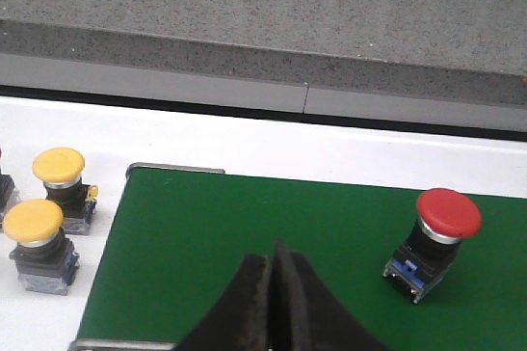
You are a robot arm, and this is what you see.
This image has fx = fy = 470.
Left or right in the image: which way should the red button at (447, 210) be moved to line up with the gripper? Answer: left
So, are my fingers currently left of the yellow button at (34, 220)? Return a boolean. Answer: false
